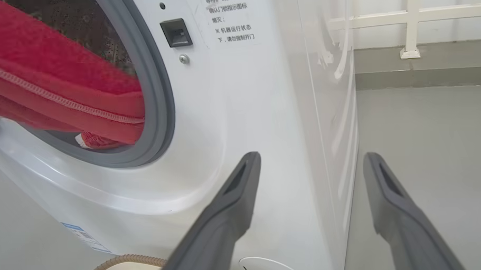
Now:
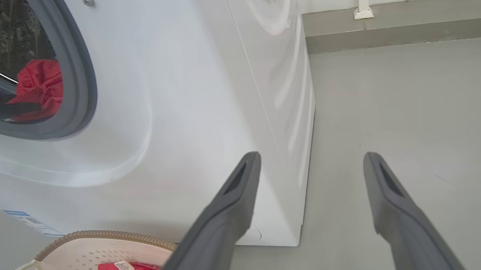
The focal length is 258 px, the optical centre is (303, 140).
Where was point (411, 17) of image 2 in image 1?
[460, 59]
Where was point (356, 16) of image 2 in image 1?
[402, 55]
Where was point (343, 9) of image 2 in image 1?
[389, 47]
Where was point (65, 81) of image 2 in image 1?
[147, 119]
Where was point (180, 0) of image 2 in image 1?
[273, 69]
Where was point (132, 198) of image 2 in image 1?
[184, 229]
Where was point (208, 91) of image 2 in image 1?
[282, 147]
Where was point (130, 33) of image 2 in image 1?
[220, 92]
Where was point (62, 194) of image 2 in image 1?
[119, 217]
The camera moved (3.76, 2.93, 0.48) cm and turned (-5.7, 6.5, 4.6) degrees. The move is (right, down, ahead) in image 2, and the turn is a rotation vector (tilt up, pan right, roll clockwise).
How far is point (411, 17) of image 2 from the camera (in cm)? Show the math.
Match in image 1: (460, 59)
Lens distortion: small
Without the rotation = (460, 59) rotated by (5.7, -6.5, -4.6) degrees = (420, 24)
Shift in x = 420 - 411 = 9 px, too small to triangulate
Depth ~ 98.8 cm
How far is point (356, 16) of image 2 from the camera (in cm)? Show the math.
Match in image 1: (402, 55)
Lens distortion: small
Without the rotation = (402, 55) rotated by (5.7, -6.5, -4.6) degrees = (365, 22)
Shift in x = 365 - 356 = 9 px, too small to triangulate
Depth ~ 104.6 cm
